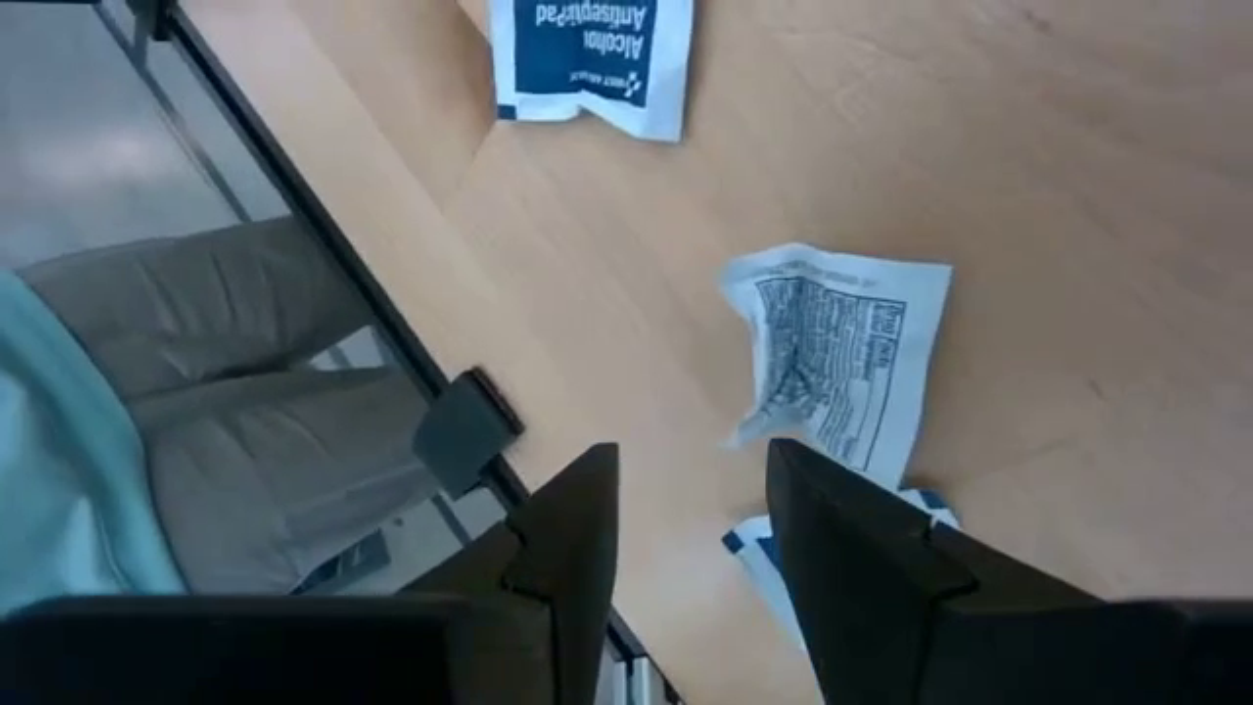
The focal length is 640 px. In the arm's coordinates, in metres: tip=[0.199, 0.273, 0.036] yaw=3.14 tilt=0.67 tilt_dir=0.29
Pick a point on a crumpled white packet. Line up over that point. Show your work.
Crumpled white packet: at (842, 373)
Going straight down, the gripper lands at: (755, 399)
Gap right in the image ≈ 0.015 m
Gap up in the image ≈ 0.011 m
Image right, in the arm's axes = (cos(yaw), sin(yaw)) = (cos(3.14), sin(3.14)) = (-1.000, 0.002)
Image up, in the arm's axes = (-sin(yaw), cos(yaw)) = (-0.002, -1.000)
Move = gap right * image right + gap up * image up = 0.015 * (-1.000, 0.002) + 0.011 * (-0.002, -1.000) = (-0.015, -0.011) m
Goal = tip + move = (0.199, 0.273) + (-0.015, -0.011) = (0.184, 0.262) m
Length of the move = sqrt((-0.015)^2 + (-0.011)^2) = 0.019 m
Lined up already (within 0.02 m)? 0.019 < 0.02, so yes
